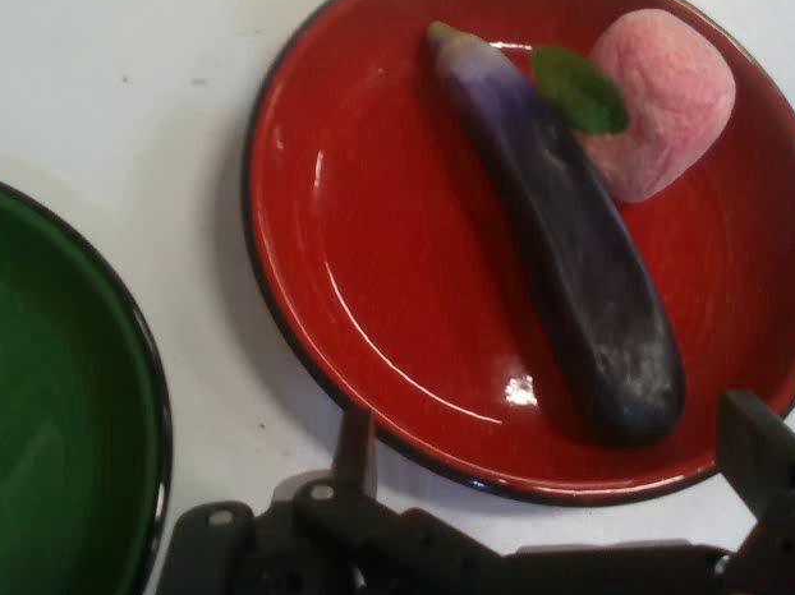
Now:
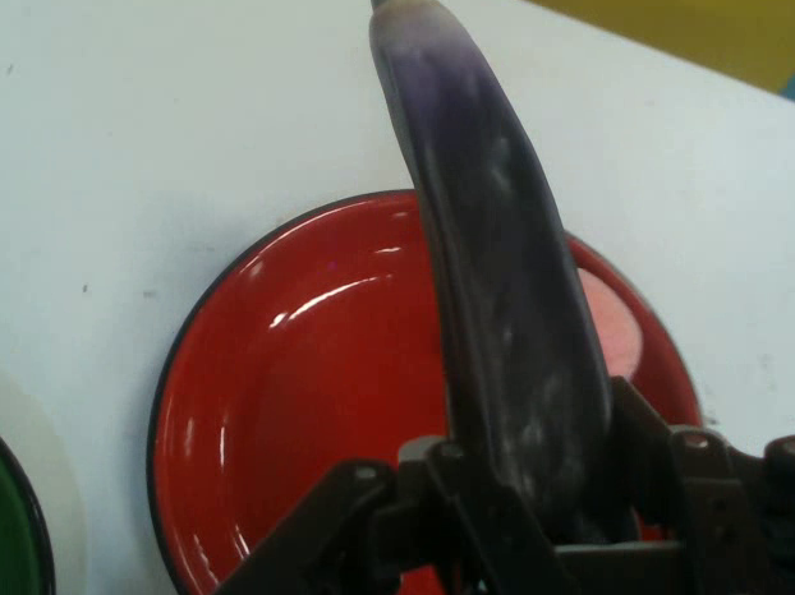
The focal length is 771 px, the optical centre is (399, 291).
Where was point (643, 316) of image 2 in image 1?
[740, 62]
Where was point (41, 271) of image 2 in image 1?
[70, 61]
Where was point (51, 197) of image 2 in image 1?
out of view
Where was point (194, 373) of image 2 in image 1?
[277, 149]
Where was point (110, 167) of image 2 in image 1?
out of view
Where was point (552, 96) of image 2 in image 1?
out of view
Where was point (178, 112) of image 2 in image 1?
out of view
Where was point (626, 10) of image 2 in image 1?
out of view
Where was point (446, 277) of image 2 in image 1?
moved
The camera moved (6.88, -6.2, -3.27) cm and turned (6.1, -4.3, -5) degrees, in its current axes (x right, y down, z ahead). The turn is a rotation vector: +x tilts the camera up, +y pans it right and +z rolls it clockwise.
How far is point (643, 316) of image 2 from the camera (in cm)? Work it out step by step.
Match in image 1: (740, 62)
Lens distortion: small
Without the rotation = (740, 62) rotated by (-6.1, 4.3, 5) degrees = (818, 175)
Shift in x = 818 − 643 = 175 px
Pixels from centre = 818 − 399 = 419 px
Depth = (focal length × move right − pixels from centre × move ahead) ÷ shift = (771 × 6.88 − 419 × (-3.27)) ÷ 175 = (5304.48 − (-1370.13)) ÷ 175 = 6674.61 ÷ 175 = 38.1 cm
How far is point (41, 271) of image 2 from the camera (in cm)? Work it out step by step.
Match in image 1: (70, 61)
Lens distortion: small
Without the rotation = (70, 61) rotated by (-6.1, 4.3, 5) degrees = (161, 129)
Shift in y = 129 − 271 = -142 px
Pixels from centre = 129 − 291 = -162 px
Depth = (focal length × move down − pixels from centre × move ahead) ÷ shift = (771 × (-6.2) − (-162) × (-3.27)) ÷ (-142) = (-4780.2 − 529.74) ÷ (-142) = -5309.94 ÷ (-142) = 37.4 cm
